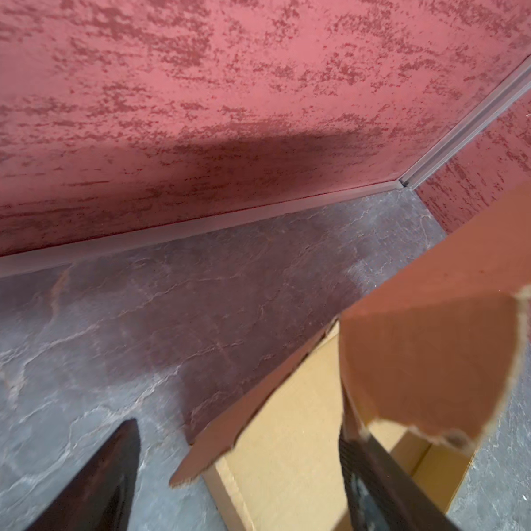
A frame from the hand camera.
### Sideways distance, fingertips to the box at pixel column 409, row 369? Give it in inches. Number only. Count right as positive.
1.6

